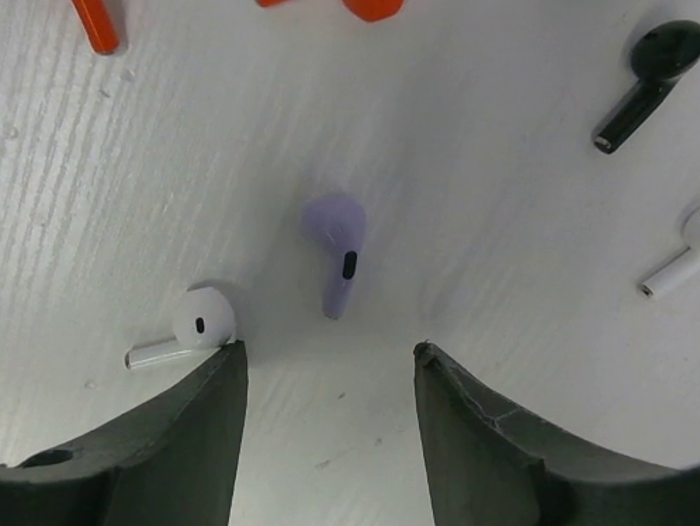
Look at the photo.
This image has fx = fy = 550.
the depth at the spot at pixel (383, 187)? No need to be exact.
0.14 m
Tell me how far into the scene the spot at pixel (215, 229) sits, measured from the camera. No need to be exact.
0.14 m
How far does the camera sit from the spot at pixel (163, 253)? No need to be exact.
0.14 m
